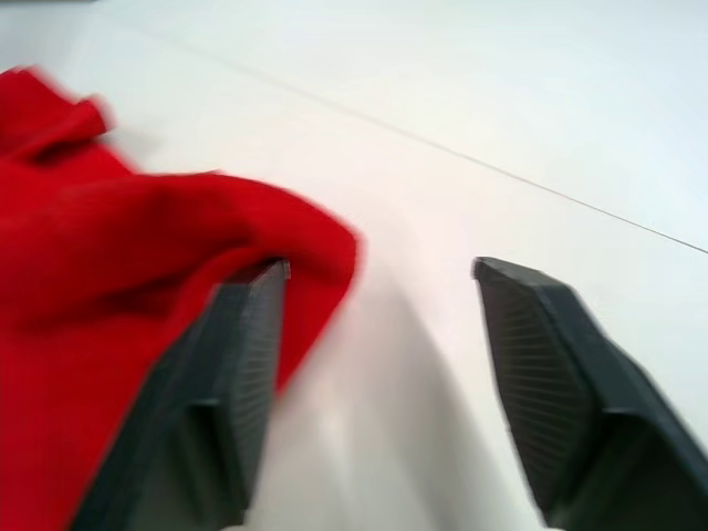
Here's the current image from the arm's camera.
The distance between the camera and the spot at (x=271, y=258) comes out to 10.2 cm.
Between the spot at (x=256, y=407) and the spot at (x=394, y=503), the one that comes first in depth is the spot at (x=256, y=407).
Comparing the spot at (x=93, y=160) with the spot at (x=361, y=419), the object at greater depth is the spot at (x=93, y=160).
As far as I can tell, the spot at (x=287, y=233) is 10.0 cm from the camera.
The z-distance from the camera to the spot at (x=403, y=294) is 12.5 cm.
